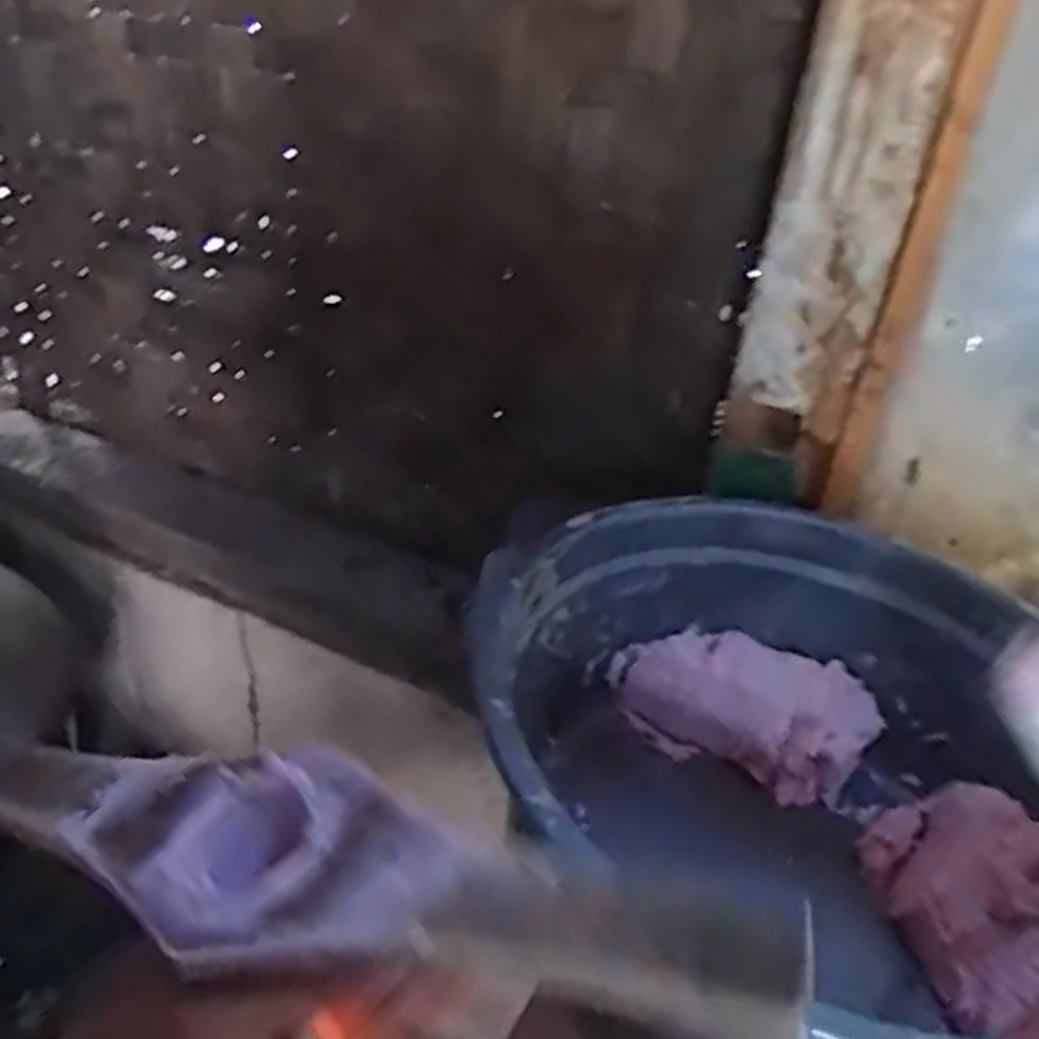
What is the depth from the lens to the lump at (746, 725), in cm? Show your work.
Edges: (617, 654), (859, 762)
Real size parallel to the image plane ≈ 20.4 cm
Size in the image = sqrt((859 - 617)^2 + (762 - 654)^2) = 265 px
Focal length ≈ 980 px
Depth = focal length * real size / size in the image = 980 * 20.4 / 265 = 75.4 cm
